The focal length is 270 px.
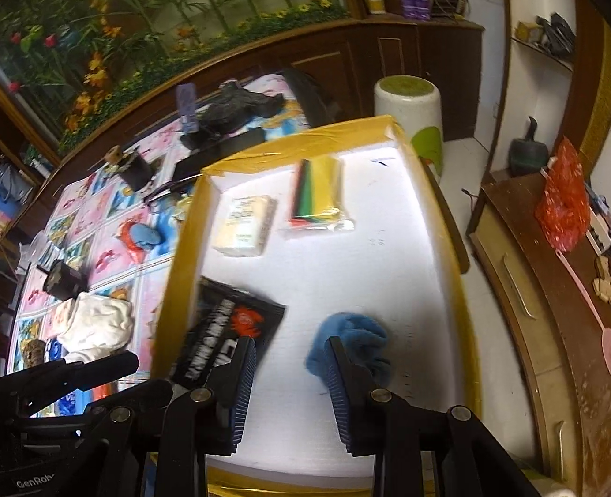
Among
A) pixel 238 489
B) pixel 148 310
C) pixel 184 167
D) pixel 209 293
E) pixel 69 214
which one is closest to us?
pixel 238 489

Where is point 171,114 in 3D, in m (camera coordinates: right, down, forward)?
(-0.656, -0.696, 1.131)

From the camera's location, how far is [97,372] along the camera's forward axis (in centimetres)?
13.6

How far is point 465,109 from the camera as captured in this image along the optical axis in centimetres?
119.7

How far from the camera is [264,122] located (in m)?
0.422

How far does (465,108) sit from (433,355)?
62.45 inches

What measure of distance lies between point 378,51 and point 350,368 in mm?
1419

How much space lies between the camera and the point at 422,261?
204 mm

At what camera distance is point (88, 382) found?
12.9cm

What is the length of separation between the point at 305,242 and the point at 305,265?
2.4 centimetres

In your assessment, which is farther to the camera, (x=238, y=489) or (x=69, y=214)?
(x=69, y=214)

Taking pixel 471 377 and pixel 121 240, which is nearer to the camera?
pixel 471 377

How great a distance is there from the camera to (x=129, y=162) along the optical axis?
0.393 meters

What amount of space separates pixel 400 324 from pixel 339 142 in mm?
200

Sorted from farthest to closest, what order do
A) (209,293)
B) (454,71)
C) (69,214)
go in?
1. (454,71)
2. (69,214)
3. (209,293)

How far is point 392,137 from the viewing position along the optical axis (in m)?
0.271

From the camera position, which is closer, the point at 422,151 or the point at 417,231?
the point at 417,231

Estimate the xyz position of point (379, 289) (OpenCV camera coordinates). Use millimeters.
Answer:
(58, 31, 205)

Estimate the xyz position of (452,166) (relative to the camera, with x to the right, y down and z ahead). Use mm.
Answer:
(798, -455, 1268)

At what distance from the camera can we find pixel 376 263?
21.7 centimetres

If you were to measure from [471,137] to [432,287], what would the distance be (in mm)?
1680

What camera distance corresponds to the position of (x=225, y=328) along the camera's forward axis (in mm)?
183

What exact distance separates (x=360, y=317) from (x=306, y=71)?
51.77 inches
